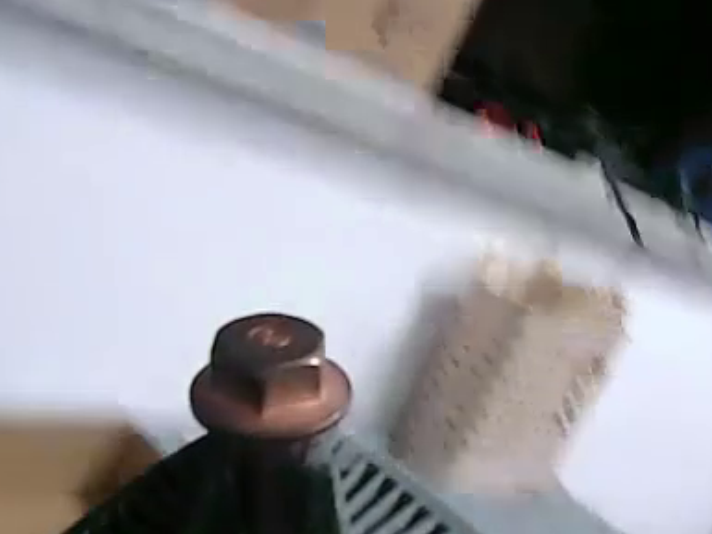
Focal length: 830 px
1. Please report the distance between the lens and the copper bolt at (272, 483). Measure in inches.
Roughly 4.7in.
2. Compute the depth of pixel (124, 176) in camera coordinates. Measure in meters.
Roughly 0.469m.
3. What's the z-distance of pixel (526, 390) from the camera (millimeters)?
Roughly 633mm.
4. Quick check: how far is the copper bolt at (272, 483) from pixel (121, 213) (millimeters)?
Roughly 381mm.
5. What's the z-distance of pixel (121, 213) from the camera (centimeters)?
Roughly 47.6cm.
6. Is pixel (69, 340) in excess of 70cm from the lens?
No.
